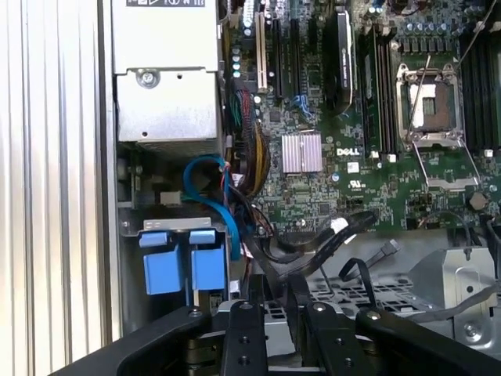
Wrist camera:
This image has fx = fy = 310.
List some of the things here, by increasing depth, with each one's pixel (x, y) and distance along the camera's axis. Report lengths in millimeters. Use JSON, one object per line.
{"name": "blue plastic latch", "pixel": [147, 240], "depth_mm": 195}
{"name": "blue plastic latch", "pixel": [196, 237], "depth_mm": 198}
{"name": "blue plastic latch", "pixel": [163, 274], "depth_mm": 201}
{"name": "blue plastic latch", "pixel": [208, 272], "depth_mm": 203}
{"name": "green motherboard", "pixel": [466, 181], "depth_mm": 324}
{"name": "blue cable", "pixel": [300, 101], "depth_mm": 334}
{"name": "silver heat sink", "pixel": [301, 152], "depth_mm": 337}

